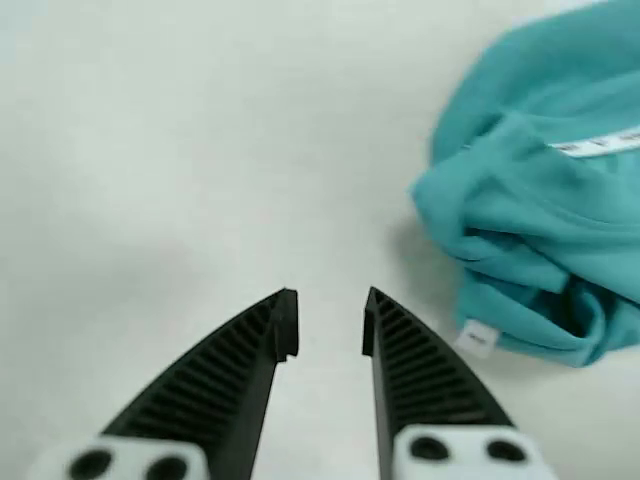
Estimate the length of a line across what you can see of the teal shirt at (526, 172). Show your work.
Real size ≈ 16.7 cm
Endpoints: (526, 25), (526, 352)
Size in the image = 352 − 25 = 327 px
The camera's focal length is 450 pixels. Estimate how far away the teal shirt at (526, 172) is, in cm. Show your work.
Depth = focal length × real size / size in the image = 450 × 16.7 / 327 = 23.0 cm
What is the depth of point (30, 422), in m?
0.262
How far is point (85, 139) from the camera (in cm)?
25.4
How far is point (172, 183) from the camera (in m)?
0.250
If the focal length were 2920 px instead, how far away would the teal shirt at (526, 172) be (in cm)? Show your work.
Depth = focal length × real size / size in the image = 2920 × 16.7 / 327 = 149.1 cm
